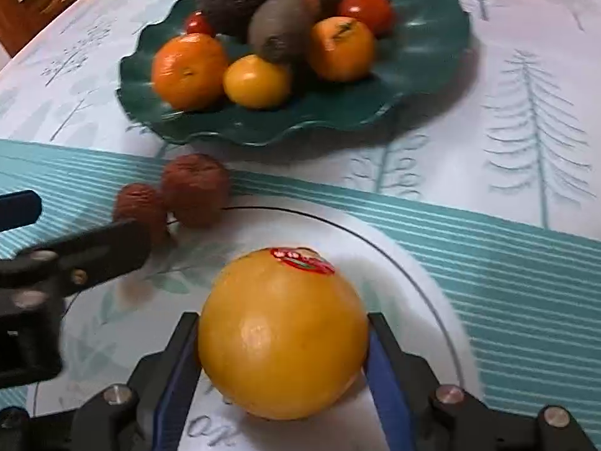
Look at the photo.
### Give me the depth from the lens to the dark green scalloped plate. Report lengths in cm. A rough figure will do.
20 centimetres.

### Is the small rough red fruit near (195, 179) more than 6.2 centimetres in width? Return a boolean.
False

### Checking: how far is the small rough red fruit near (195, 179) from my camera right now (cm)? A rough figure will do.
16 centimetres.

